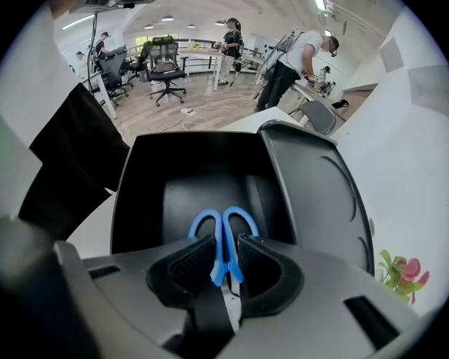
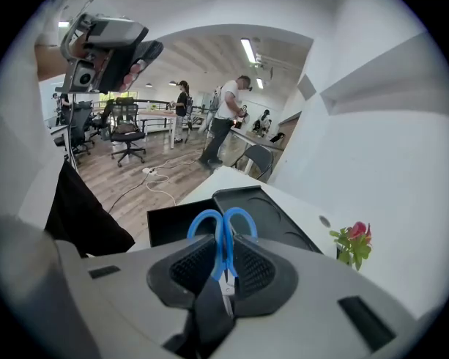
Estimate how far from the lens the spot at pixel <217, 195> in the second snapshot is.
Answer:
0.23 m
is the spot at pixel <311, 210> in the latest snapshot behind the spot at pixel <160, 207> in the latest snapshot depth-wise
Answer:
no
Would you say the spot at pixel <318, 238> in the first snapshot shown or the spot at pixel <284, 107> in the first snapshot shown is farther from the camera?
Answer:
the spot at pixel <284, 107> in the first snapshot shown
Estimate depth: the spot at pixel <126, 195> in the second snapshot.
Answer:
1.07 m
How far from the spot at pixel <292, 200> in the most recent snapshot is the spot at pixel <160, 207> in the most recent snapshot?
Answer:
1.24 m
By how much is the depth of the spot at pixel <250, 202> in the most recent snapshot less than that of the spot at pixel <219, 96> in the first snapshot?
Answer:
1.63 m
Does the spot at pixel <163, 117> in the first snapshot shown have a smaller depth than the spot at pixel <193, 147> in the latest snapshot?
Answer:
yes
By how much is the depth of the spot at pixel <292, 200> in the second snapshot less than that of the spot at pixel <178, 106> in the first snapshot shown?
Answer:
1.07 m
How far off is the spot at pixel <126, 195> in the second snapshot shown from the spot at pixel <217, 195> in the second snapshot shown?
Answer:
1.44 m
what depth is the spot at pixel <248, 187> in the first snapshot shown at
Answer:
0.14 m
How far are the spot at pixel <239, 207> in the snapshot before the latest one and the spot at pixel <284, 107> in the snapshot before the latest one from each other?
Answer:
3.05 m
